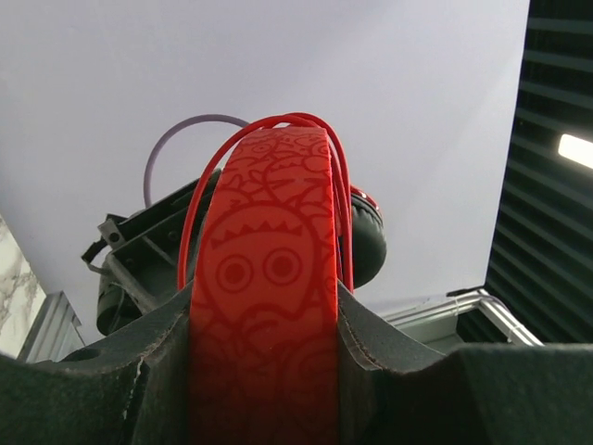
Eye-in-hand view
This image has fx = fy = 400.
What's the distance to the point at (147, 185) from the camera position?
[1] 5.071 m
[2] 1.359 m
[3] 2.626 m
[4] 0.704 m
[4]
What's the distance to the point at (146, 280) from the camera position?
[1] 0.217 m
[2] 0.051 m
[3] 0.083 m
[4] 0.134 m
[1]
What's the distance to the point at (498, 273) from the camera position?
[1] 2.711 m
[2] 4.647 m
[1]
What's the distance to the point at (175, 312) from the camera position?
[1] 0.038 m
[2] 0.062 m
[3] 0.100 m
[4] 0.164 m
[3]
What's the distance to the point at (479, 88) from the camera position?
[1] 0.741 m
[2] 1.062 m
[1]
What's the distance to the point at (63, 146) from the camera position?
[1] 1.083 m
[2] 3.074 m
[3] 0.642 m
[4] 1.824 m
[3]
